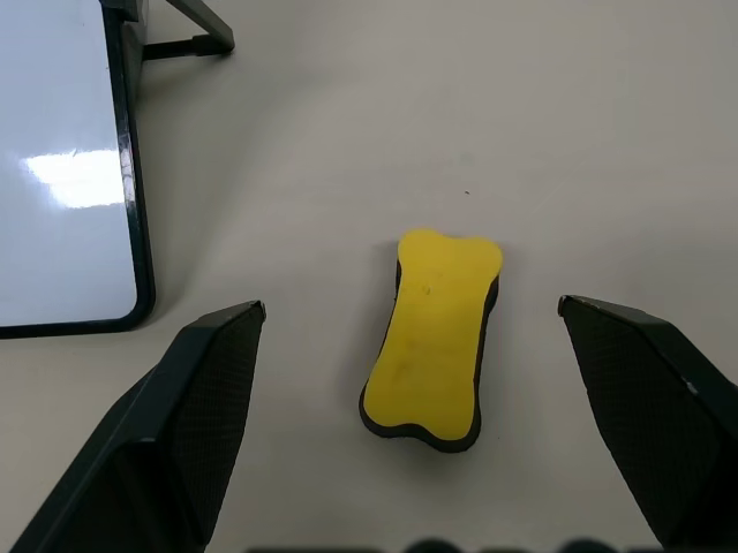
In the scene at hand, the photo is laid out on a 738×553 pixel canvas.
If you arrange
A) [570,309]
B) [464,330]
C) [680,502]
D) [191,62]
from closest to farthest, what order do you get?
1. [680,502]
2. [570,309]
3. [464,330]
4. [191,62]

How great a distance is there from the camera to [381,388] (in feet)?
0.42

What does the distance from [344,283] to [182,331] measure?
0.09 metres

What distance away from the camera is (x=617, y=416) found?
0.265ft

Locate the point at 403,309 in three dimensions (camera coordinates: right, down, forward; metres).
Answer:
(0.012, 0.010, 0.141)

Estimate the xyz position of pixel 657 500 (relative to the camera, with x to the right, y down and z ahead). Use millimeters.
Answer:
(45, 35, 69)

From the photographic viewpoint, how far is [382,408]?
0.12 meters

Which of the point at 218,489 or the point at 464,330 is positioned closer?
the point at 218,489

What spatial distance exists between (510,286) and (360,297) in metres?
0.05

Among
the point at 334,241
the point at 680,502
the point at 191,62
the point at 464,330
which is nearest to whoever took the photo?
the point at 680,502

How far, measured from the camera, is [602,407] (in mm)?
86

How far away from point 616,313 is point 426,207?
105 mm

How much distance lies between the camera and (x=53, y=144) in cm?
15.1

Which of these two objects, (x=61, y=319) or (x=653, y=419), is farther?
(x=61, y=319)

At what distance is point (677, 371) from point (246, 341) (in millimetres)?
74

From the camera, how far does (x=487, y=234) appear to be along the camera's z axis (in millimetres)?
173

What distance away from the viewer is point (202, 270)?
0.17 meters

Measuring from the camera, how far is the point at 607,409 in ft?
0.28

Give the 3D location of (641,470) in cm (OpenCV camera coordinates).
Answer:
(4.5, 3.2, 7.3)

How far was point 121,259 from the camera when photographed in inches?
6.09

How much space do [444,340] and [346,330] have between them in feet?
0.12

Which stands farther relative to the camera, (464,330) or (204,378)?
(464,330)
